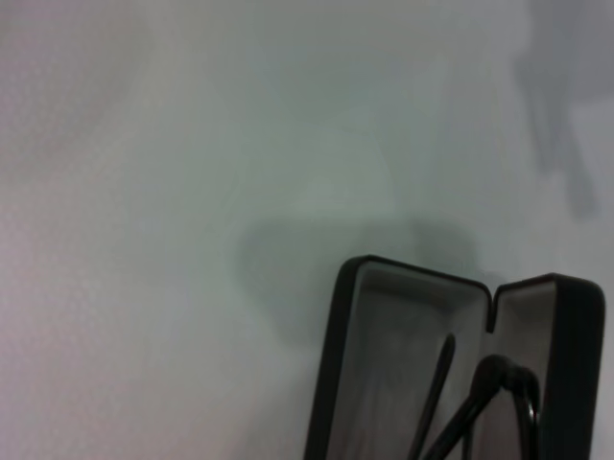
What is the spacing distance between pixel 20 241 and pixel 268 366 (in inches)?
3.47

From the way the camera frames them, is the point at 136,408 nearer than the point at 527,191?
Yes

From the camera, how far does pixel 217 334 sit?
0.195 metres

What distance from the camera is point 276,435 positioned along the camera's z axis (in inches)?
7.99

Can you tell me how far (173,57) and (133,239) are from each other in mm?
62

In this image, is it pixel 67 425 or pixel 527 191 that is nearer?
pixel 67 425

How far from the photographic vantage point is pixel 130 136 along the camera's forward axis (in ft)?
0.611

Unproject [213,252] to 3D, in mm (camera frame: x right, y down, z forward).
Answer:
(-34, 7, 196)

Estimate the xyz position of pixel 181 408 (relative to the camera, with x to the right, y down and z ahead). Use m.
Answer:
(-0.043, 0.057, 0.189)

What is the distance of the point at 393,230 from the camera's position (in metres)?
0.227

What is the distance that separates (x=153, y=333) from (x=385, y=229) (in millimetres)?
94

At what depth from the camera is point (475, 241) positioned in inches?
9.64

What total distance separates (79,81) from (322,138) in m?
0.084

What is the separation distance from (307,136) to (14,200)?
0.098 m

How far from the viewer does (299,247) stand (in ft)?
0.688

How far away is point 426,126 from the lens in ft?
0.778

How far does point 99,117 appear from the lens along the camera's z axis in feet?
0.598

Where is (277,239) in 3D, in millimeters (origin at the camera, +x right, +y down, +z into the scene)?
(-13, 3, 206)

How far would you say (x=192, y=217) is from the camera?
0.193m

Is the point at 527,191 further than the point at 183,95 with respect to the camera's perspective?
Yes

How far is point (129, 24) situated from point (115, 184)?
0.052 m
